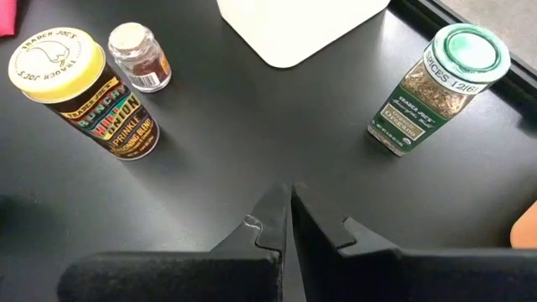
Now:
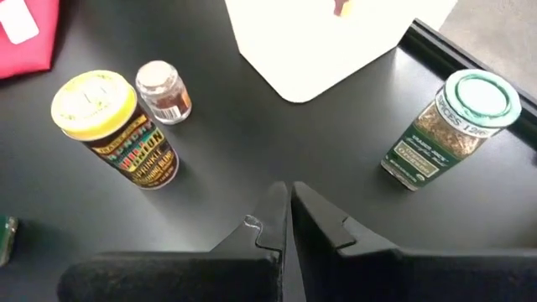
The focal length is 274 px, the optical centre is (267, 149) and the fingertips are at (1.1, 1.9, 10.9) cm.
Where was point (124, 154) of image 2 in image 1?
[97, 120]
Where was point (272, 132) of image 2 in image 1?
[257, 100]
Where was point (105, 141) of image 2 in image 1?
[72, 105]
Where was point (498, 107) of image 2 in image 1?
[487, 61]
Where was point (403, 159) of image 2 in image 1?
[389, 123]
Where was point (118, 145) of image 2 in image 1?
[89, 110]
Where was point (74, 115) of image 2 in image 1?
[33, 74]
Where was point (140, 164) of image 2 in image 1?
[116, 132]
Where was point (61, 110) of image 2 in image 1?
[19, 69]
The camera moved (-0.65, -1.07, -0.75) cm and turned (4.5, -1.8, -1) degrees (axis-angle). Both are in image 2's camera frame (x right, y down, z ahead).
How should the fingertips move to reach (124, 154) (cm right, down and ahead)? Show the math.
Match in image 1: (97, 120)
Lens distortion: small
Without the rotation = (97, 120) rotated by (-4.5, 1.8, 1) degrees = (110, 139)
Parallax in y = 139 - 154 = -15 px
Pixels from centre = 139 - 149 = -10 px
Depth = (focal length * move down - pixels from centre * move ahead) / parallax = (274 * (-1.07) - (-10) * (-0.75)) / (-15) = (-293.18 - 7.5) / (-15) = -300.68 / (-15) = 20.0 cm
Right of the camera = (x - centre x) * depth / focal length = (124 - 267) * 20.0 / 274 = -10.4 cm
Down from the camera = (y - centre y) * depth / focal length = (154 - 149) * 20.0 / 274 = 0.4 cm
Offset = (right, down, depth) - fingertips = (-10.4, 0.4, 20.0) - (1.1, 1.9, 10.9) = (-11.5, -1.5, 9.1) cm
If I closed now, would that point be between the fingertips? no
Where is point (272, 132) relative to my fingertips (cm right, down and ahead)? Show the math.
Match in image 1: (257, 100)
Lens distortion: small, but there's too little parallax to triangulate reliably
Depth by eye ~ 28.3 cm
Right of the camera = (x - centre x) * depth / focal length = (272 - 267) * 28.3 / 274 = 0.5 cm
Down from the camera = (y - centre y) * depth / focal length = (132 - 149) * 28.3 / 274 = -1.8 cm
Offset = (right, down, depth) - fingertips = (0.5, -1.8, 28.3) - (1.1, 1.9, 10.9) = (-0.6, -3.7, 17.4) cm
If I closed now, would that point be between the fingertips? no
